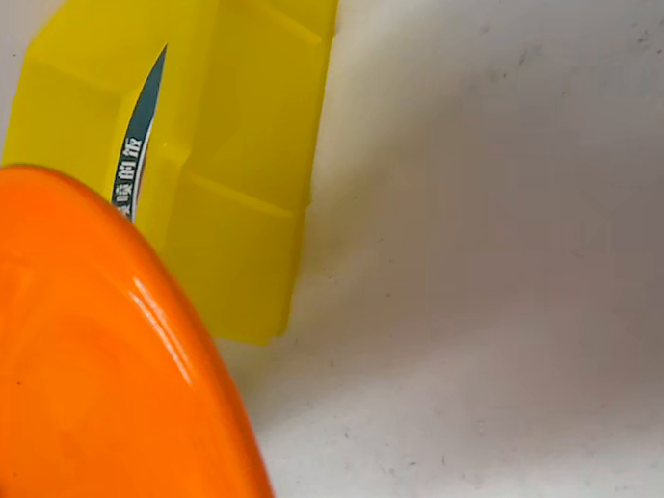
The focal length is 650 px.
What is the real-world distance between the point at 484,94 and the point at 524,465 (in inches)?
5.69

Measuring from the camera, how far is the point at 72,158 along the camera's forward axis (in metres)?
0.607

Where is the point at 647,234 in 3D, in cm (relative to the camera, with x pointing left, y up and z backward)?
(-10.1, 0.4, -21.6)

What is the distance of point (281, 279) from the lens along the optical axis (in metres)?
0.348

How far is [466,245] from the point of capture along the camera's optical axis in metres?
0.271

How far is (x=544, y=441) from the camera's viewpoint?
0.224 m

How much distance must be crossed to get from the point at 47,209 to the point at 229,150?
0.668 ft

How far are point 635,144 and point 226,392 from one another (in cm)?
18.9

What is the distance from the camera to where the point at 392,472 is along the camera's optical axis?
271 mm

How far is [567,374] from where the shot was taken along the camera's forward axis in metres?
0.224

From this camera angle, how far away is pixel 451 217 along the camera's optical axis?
282 mm

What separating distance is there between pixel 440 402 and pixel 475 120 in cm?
11.3

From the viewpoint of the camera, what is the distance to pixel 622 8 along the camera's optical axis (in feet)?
0.804

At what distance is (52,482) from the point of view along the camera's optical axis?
0.486 feet

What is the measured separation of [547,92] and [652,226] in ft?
0.229

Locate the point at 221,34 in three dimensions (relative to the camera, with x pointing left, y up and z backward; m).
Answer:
(0.054, 0.096, -0.319)

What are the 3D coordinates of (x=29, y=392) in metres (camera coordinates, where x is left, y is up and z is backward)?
(0.072, -0.032, -0.149)
